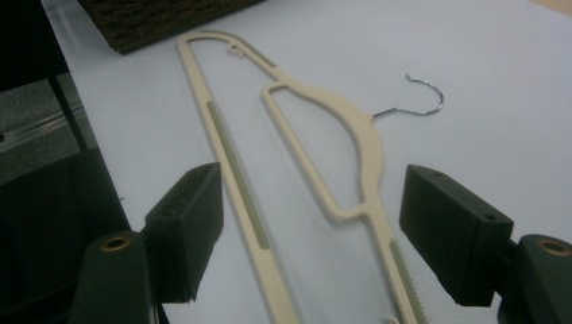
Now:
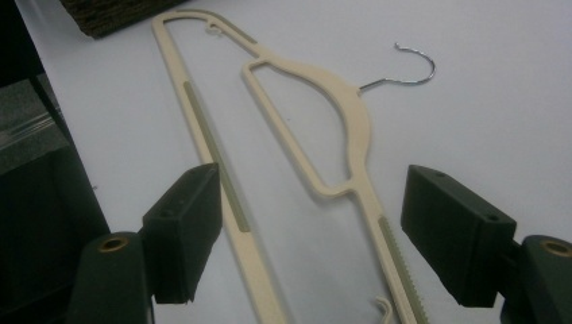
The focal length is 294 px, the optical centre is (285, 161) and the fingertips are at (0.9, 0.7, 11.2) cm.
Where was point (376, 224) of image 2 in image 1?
[387, 248]
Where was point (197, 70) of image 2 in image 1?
[219, 90]
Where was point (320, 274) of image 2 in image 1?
[334, 292]
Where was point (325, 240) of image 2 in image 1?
[339, 261]
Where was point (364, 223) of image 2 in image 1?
[376, 246]
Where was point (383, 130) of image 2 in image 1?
[395, 157]
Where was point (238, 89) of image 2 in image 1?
[257, 110]
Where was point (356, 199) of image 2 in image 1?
[369, 222]
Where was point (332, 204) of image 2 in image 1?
[346, 226]
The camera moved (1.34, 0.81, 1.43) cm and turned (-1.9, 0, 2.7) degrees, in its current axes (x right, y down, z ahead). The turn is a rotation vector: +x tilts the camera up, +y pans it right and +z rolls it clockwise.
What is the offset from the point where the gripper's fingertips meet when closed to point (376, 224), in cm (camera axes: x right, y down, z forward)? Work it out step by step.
Same point in image 1: (387, 248)
Lens distortion: small
With the camera's turn undone = (387, 248) rotated by (1.9, 0, -2.7) degrees = (390, 233)
Parallax in x = 390 − 376 = 14 px
Pixels from centre = 390 − 285 = 105 px
Depth = (focal length × move right − pixels from centre × move ahead) ÷ parallax = (294 × 1.34 − 105 × 1.43) ÷ 14 = (393.96 − 150.15) ÷ 14 = 243.81 ÷ 14 = 17.4 cm
Right of the camera = (x − centre x) × depth ÷ focal length = (376 − 285) × 17.4 ÷ 294 = 5.4 cm
Down from the camera = (y − centre y) × depth ÷ focal length = (224 − 161) × 17.4 ÷ 294 = 3.7 cm
Offset = (right, down, depth) − fingertips = (5.4, 3.7, 17.4) − (0.9, 0.7, 11.2) = (4.5, 3.0, 6.2) cm
Between the fingers? no
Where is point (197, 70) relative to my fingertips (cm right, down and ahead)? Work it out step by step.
Same point in image 1: (219, 90)
Lens distortion: small
With the camera's turn undone = (219, 90) rotated by (1.9, 0, -2.7) degrees = (215, 83)
Parallax in x = 215 − 197 = 18 px
Pixels from centre = 215 − 285 = -70 px
Depth = (focal length × move right − pixels from centre × move ahead) ÷ parallax = (294 × 1.34 − (-70) × 1.43) ÷ 18 = (393.96 − (-100.1)) ÷ 18 = 494.06 ÷ 18 = 27.4 cm
Right of the camera = (x − centre x) × depth ÷ focal length = (197 − 285) × 27.4 ÷ 294 = -8.2 cm
Down from the camera = (y − centre y) × depth ÷ focal length = (70 − 161) × 27.4 ÷ 294 = -8.5 cm
Offset = (right, down, depth) − fingertips = (-8.2, -8.5, 27.4) − (0.9, 0.7, 11.2) = (-9.1, -9.2, 16.2) cm
Between the fingers? no
